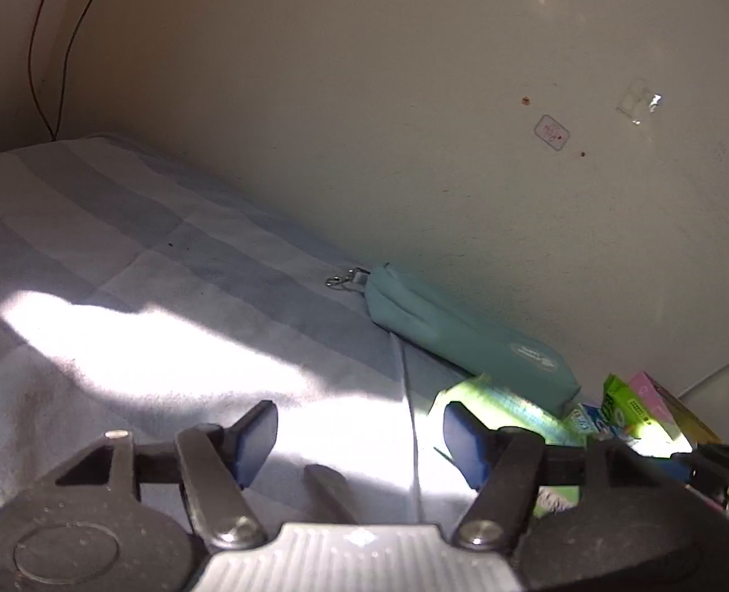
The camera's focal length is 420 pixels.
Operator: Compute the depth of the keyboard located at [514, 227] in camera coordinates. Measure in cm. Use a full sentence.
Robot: I can't answer that: there isn't a keyboard in the photo.
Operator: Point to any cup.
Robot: I can't find the cup in this picture.
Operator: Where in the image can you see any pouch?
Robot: [459, 333]
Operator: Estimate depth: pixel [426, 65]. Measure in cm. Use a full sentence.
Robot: The depth of pixel [426, 65] is 33.2 cm.
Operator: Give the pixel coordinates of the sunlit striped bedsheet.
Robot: [91, 289]
